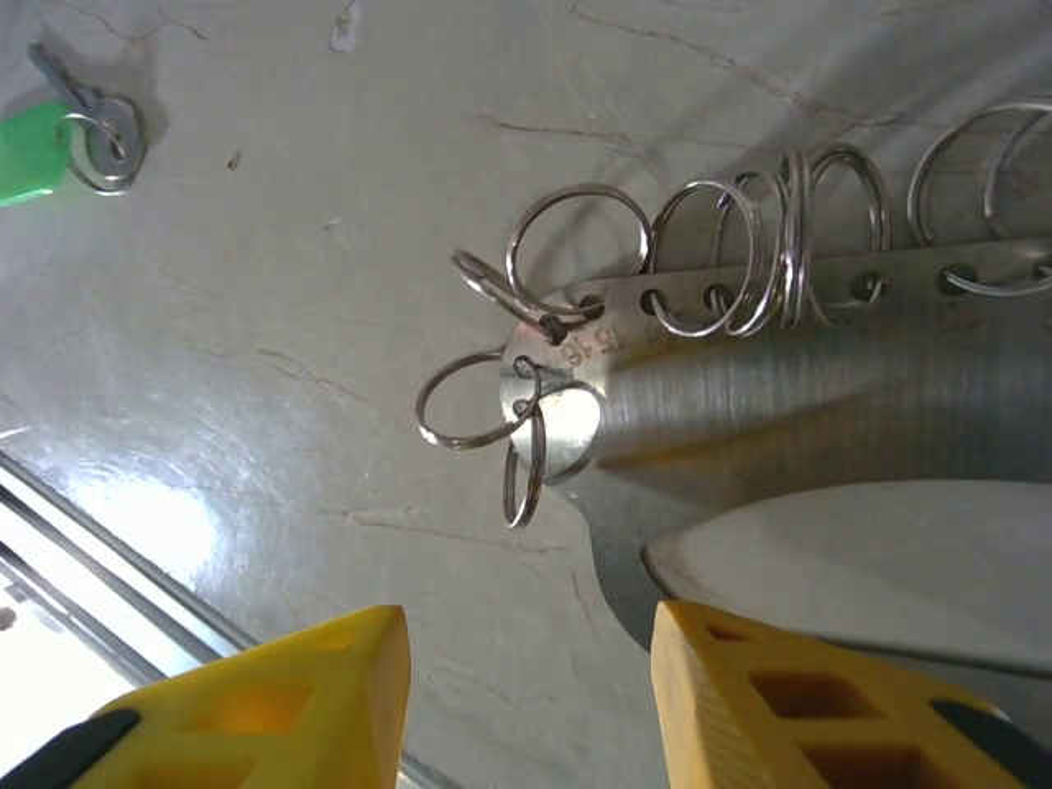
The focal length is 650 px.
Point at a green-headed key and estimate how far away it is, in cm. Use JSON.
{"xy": [35, 152], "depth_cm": 15.9}
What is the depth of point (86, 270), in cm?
17.2
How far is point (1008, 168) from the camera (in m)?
0.079
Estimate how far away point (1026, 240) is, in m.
0.080
